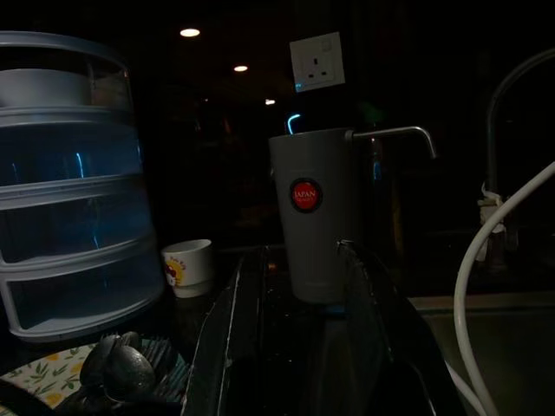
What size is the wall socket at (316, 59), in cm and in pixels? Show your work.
True size ≈ 8.1 cm
Edge pixels: (312, 37), (322, 87)
Size in pixels = √((322 − 312)² + (87 − 37)²) = 51 px
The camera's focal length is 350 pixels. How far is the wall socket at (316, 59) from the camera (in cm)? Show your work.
Distance = focal length × true size / size in pixels = 350 × 8.1 / 51 = 55.6 cm
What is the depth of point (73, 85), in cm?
49.6
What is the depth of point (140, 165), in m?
0.612
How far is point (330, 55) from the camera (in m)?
0.564
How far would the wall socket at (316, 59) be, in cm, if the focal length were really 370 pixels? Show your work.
Distance = focal length × true size / size in pixels = 370 × 8.1 / 51 = 58.8 cm
